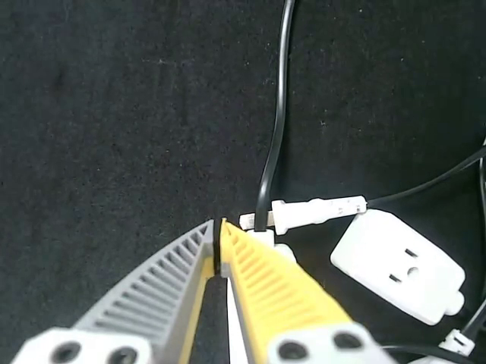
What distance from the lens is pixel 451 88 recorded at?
16.2 cm

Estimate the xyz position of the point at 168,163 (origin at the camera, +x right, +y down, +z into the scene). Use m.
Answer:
(-0.031, -0.007, 0.163)

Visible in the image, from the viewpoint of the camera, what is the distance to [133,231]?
0.161 m

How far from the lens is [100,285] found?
0.525 feet

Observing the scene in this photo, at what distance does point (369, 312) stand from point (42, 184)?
0.162m

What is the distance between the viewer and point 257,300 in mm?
91

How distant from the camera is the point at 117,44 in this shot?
0.550ft

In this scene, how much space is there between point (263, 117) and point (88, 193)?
90 mm

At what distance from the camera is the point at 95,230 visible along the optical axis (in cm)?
16.2

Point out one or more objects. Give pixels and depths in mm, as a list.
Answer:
- slim white plug (310,213): 141 mm

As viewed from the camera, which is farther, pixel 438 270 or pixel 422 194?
pixel 422 194

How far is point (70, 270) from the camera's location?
0.528ft

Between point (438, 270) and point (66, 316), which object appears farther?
point (66, 316)

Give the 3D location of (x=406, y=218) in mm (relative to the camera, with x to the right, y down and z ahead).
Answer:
(78, 19, 158)

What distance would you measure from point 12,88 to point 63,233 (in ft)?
0.245

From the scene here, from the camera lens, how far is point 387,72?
16.3cm

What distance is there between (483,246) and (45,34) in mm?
229
